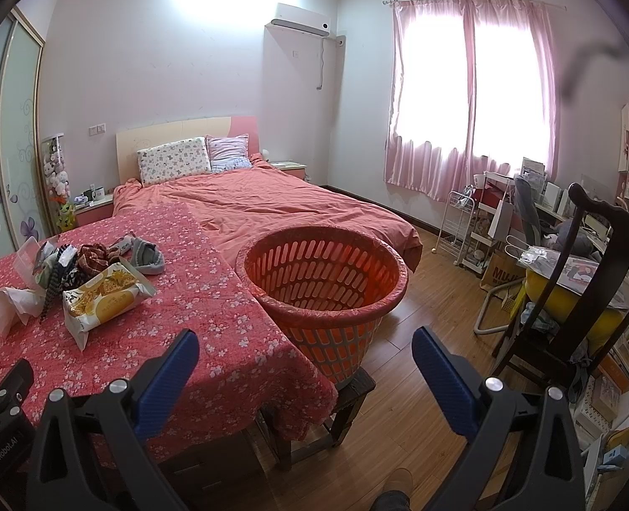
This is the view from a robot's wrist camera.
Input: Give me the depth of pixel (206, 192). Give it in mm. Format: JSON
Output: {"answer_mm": 1661}
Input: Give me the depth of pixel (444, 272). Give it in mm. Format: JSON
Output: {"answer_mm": 1812}
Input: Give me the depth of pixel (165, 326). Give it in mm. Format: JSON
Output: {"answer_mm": 196}
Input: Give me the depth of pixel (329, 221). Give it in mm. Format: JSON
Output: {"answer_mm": 1221}
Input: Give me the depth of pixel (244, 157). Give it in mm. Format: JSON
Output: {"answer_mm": 2403}
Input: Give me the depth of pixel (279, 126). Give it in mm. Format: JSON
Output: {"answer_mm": 2766}
